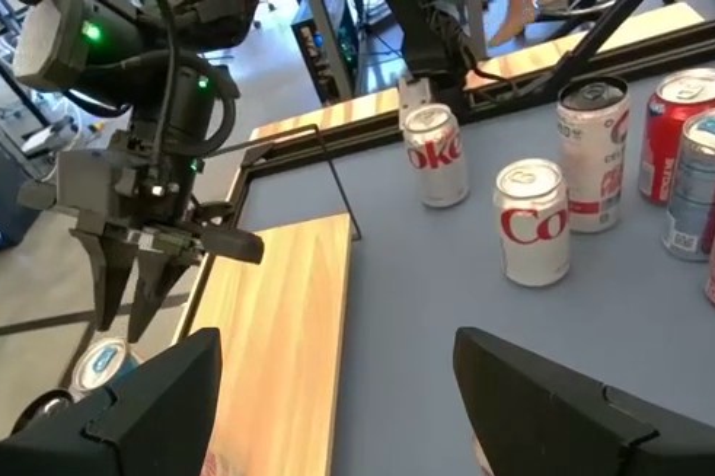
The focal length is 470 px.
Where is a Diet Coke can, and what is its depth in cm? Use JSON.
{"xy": [530, 201], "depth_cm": 42.0}
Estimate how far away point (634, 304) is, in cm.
42.7
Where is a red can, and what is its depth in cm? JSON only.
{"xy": [699, 89], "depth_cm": 43.4}
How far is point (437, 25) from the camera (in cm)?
63.6
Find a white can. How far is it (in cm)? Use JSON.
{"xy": [591, 99], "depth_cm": 43.4}
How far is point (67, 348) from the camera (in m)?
1.940
